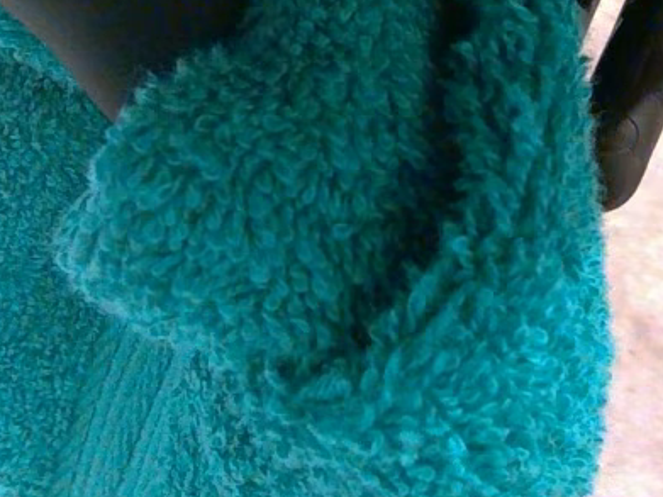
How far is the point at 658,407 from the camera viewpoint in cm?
51.5

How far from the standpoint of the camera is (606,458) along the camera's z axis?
538 mm

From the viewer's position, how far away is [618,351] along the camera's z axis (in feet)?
1.73

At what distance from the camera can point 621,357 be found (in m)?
0.53
